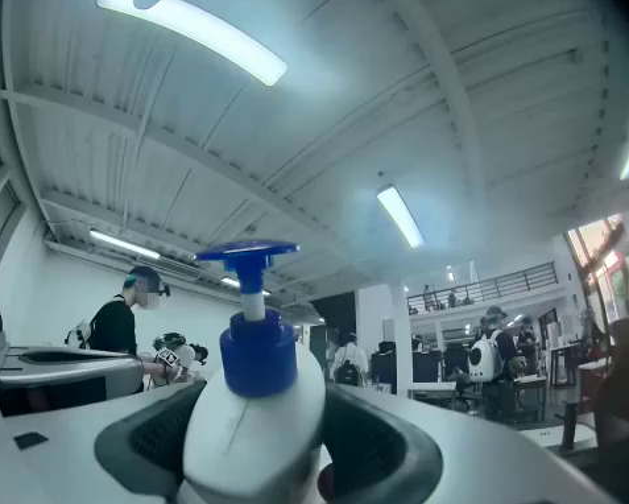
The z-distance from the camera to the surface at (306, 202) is 7.8 feet.
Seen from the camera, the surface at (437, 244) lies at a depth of 10.4 feet.
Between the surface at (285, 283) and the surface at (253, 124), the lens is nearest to the surface at (253, 124).
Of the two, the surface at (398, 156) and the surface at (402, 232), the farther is the surface at (402, 232).
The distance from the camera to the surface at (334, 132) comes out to 5.4 feet.
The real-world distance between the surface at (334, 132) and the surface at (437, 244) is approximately 8.2 feet.
